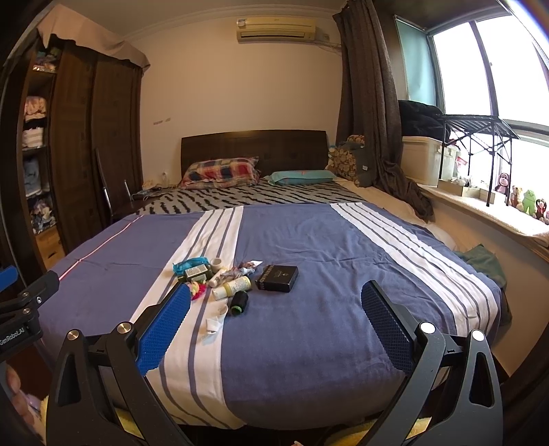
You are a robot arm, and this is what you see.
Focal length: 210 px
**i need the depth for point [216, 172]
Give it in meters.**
1.65 m

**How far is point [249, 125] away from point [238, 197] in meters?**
1.03 m

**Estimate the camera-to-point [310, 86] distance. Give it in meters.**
1.80 m

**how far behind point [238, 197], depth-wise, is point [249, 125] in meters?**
0.62 m

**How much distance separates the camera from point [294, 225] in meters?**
0.80 m

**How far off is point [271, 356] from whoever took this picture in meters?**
0.27 m

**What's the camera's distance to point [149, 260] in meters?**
0.55 m

